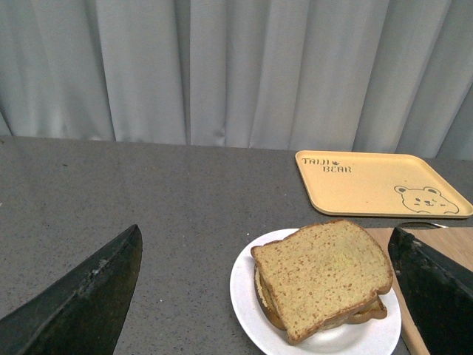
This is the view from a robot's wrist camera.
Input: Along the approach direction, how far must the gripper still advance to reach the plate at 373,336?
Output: 11.1 centimeters
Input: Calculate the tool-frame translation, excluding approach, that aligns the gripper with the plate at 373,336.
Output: right 13.9 centimeters; down 23.7 centimeters
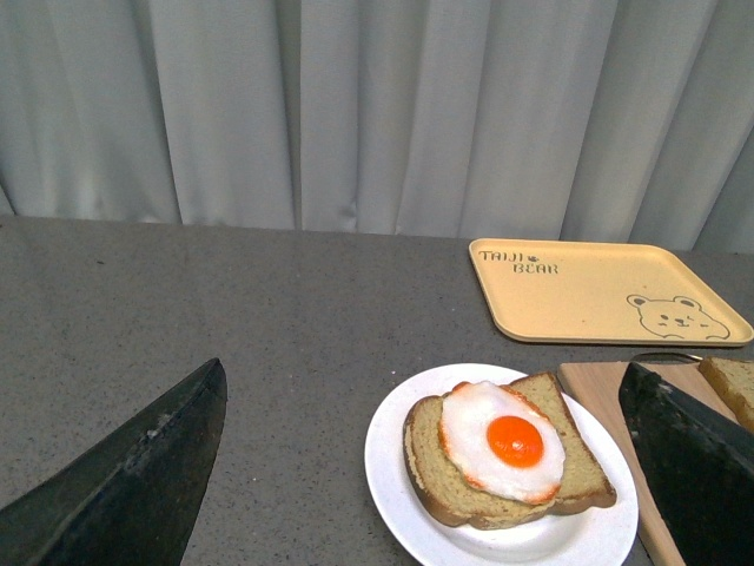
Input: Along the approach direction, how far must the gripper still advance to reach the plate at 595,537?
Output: 11.3 centimeters
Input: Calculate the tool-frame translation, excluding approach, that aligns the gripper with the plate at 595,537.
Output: right 14.0 centimeters; down 24.0 centimeters
